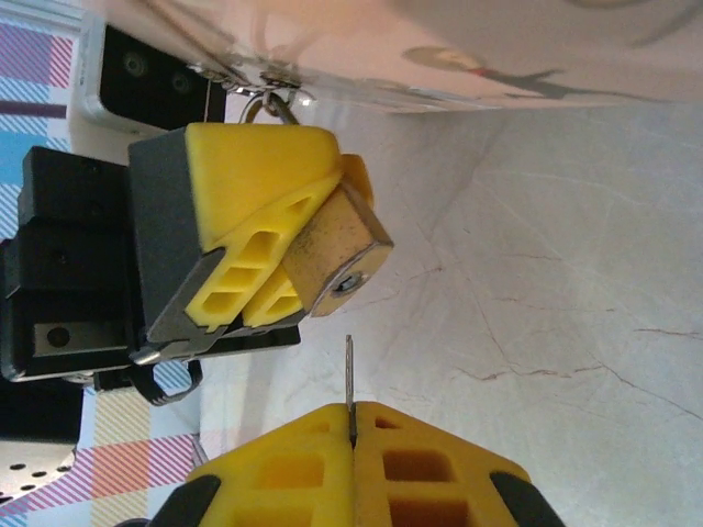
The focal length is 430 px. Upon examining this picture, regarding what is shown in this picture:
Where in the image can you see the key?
[349, 368]

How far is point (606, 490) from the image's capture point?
12.9cm

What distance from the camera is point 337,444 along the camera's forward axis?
0.236 ft

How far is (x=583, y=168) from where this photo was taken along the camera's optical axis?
5.46 inches

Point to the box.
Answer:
[493,48]

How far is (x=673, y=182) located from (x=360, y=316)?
0.18 meters

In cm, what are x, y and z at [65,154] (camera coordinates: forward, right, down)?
(13.1, -8.6, -3.4)

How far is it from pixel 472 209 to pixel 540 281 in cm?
4.5

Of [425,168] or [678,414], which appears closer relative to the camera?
[678,414]

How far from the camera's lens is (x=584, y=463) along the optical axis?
13.5 cm

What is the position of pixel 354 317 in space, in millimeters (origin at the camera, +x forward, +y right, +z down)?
(270, 5, 33)

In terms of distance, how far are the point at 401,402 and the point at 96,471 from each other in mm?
743

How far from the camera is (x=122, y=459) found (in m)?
0.75

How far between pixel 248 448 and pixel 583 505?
0.12 metres

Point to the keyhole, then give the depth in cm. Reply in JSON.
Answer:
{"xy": [349, 282], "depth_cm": 11.1}

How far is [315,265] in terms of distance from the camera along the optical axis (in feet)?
0.36

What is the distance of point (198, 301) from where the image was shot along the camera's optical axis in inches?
4.44

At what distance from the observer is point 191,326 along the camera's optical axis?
121 millimetres

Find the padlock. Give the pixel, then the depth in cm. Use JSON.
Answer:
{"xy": [343, 250], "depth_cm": 10.5}

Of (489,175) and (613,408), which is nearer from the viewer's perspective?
(613,408)

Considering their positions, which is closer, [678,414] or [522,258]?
[678,414]
